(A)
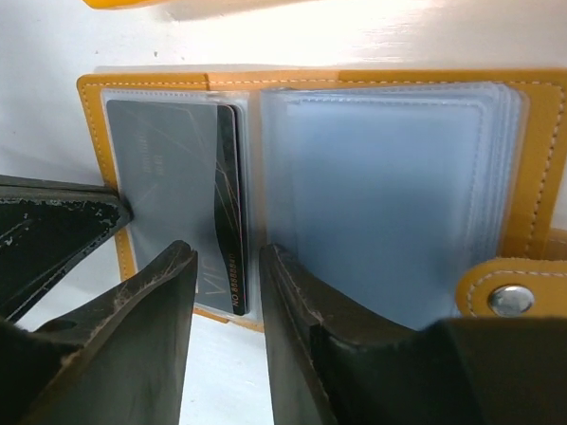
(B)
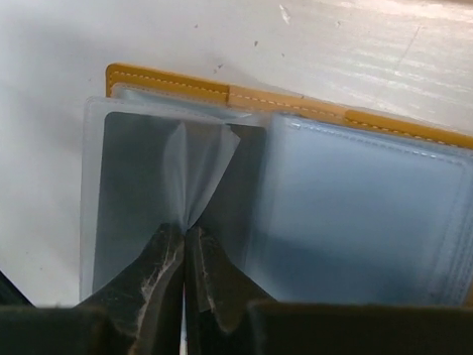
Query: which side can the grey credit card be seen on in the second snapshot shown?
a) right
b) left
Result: b)
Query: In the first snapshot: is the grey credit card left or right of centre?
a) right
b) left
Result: b)
